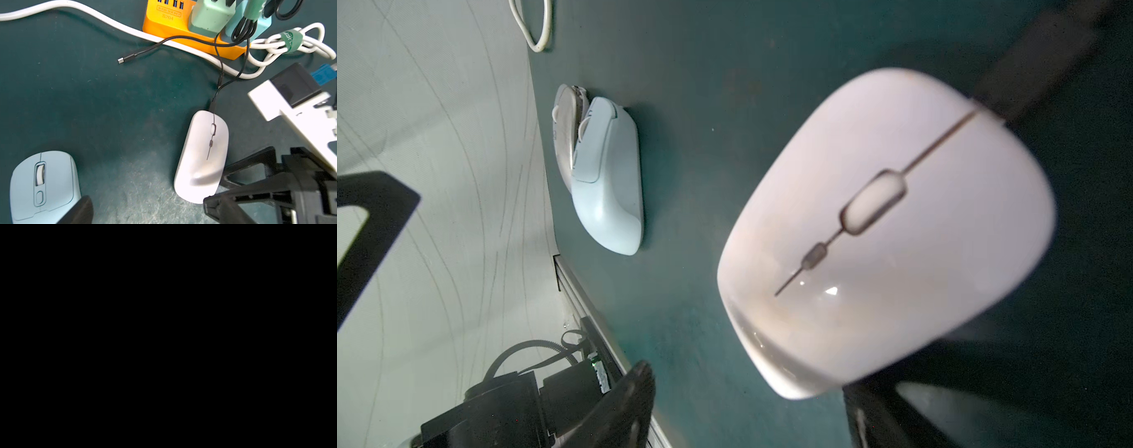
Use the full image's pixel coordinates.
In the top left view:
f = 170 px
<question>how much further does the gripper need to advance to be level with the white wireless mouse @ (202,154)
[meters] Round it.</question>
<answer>0.10 m</answer>
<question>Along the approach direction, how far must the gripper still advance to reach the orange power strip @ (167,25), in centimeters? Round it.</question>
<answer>18 cm</answer>
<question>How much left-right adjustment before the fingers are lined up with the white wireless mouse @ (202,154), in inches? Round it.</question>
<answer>2 in right</answer>
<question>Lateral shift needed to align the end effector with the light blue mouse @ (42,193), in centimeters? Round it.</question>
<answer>11 cm left</answer>
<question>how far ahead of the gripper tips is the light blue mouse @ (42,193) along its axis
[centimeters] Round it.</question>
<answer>4 cm</answer>
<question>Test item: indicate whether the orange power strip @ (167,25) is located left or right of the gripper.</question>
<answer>right</answer>
